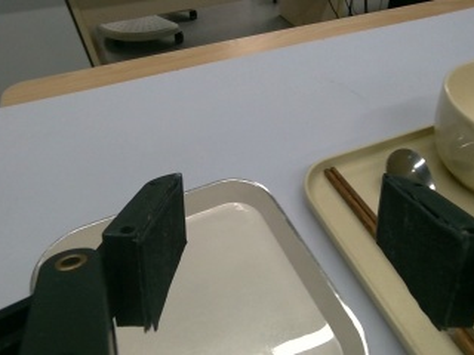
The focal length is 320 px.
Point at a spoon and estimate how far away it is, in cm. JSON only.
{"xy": [408, 166], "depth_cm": 23.2}
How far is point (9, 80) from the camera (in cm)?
118.9
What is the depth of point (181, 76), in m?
0.369
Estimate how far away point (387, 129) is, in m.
0.297
